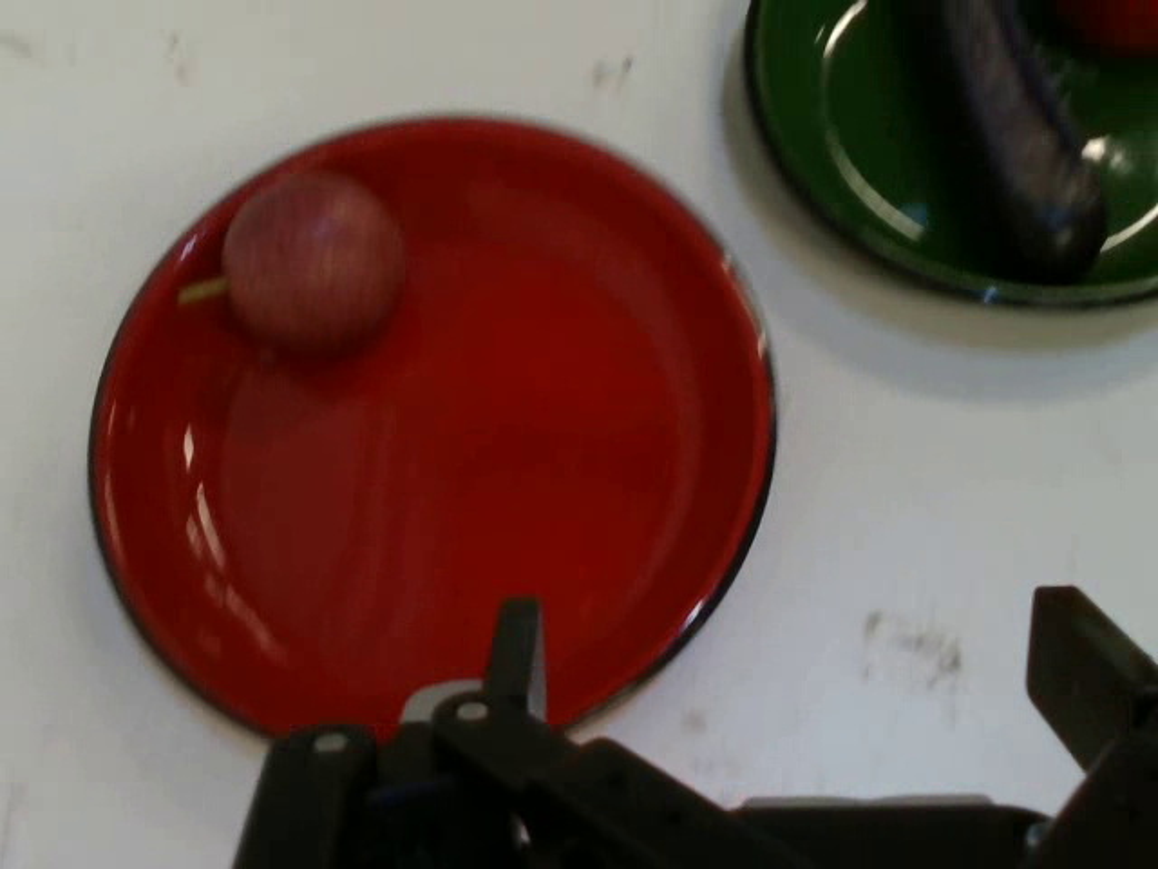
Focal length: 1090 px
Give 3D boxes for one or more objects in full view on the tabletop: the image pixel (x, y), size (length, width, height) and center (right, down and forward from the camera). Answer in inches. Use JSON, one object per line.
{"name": "red plate", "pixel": [565, 401], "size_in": [9.4, 9.0, 1.4], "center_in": [-2.1, -0.3, 16.3]}

